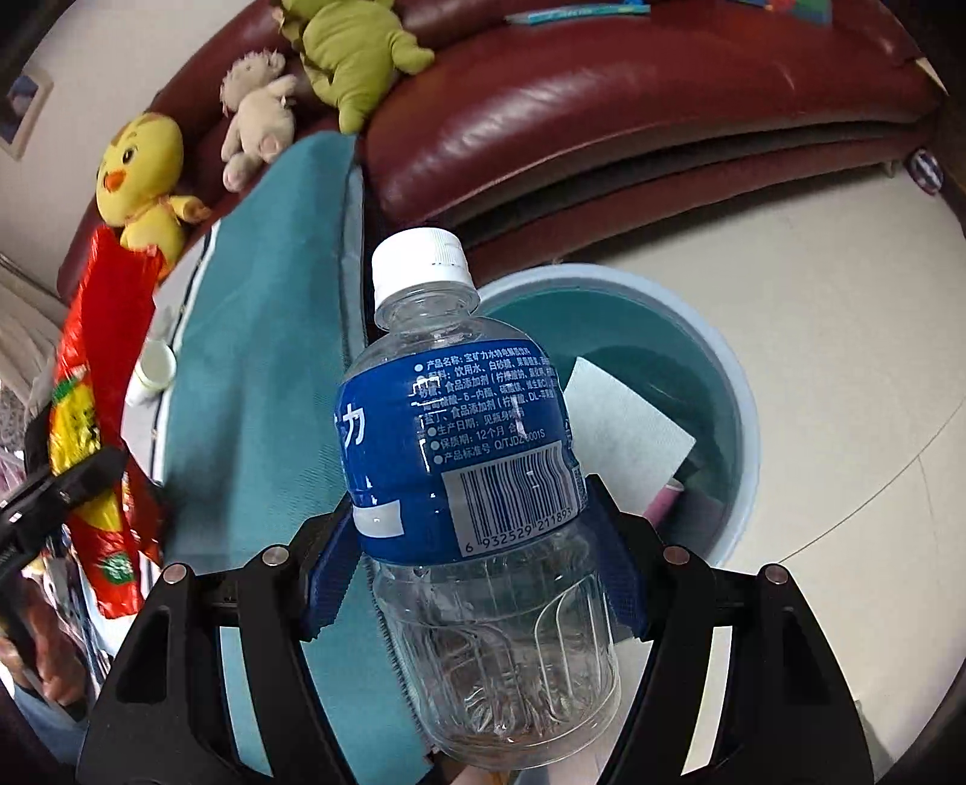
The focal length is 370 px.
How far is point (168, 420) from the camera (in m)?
0.28
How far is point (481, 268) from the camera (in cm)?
60.0
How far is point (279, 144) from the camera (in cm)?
52.0
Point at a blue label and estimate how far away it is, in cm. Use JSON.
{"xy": [460, 464], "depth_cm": 7.5}
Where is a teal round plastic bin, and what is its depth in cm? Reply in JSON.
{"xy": [619, 320], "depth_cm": 24.1}
